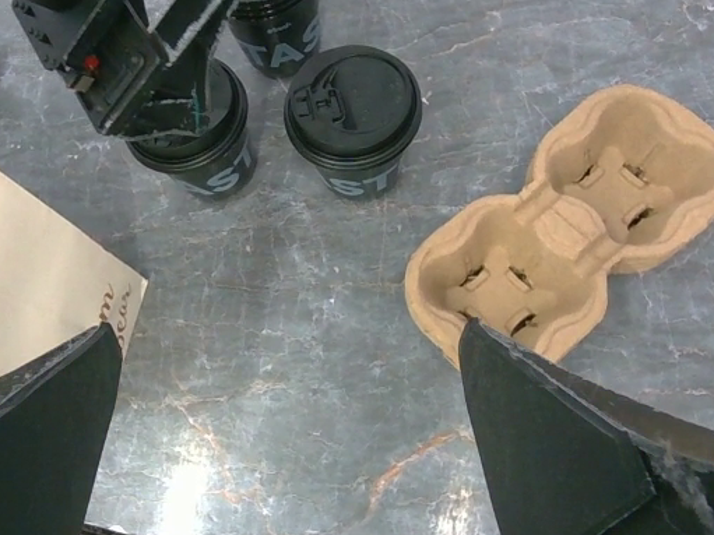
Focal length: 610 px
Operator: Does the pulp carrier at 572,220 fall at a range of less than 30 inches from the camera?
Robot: Yes
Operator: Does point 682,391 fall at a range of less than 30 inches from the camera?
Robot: Yes
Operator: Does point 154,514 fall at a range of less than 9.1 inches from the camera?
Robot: No
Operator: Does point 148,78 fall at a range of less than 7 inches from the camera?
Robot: No
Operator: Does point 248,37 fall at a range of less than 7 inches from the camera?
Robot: No
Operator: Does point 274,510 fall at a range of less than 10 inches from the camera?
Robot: No
